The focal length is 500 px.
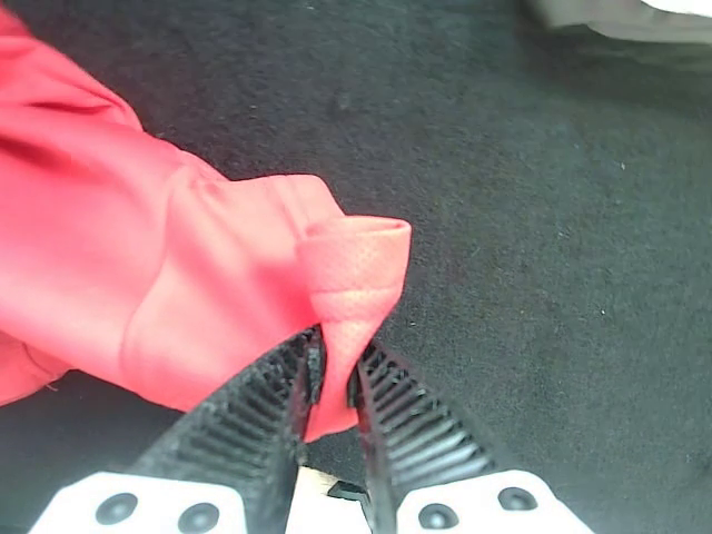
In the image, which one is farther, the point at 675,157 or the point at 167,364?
the point at 675,157

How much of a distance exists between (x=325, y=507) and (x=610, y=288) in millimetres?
161

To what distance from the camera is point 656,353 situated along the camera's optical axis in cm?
22.6

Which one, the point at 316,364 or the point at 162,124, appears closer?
the point at 316,364

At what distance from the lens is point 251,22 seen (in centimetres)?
19.1

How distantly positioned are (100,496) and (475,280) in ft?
0.550

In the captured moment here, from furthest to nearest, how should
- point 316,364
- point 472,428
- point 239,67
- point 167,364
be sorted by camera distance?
point 239,67, point 167,364, point 316,364, point 472,428

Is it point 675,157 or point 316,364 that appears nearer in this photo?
point 316,364

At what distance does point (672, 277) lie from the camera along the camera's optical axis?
0.719 feet

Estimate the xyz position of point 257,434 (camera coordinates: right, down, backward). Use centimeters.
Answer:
(-2.0, 3.1, -9.2)

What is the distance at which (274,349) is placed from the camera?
120mm

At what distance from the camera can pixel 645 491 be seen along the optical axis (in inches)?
9.46

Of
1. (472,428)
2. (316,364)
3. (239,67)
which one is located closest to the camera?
(472,428)

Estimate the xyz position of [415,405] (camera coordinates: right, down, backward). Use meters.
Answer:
(0.010, 0.028, -0.102)

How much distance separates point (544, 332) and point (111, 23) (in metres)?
0.214

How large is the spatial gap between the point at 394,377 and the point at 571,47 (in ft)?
0.522

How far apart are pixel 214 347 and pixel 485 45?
151mm

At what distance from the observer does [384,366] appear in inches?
4.58

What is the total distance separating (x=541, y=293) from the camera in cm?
21.8

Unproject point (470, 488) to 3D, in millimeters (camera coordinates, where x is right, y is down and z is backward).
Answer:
(16, 35, -79)

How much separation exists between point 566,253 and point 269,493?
171 mm

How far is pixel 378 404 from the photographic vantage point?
0.338ft

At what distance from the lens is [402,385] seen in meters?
0.109
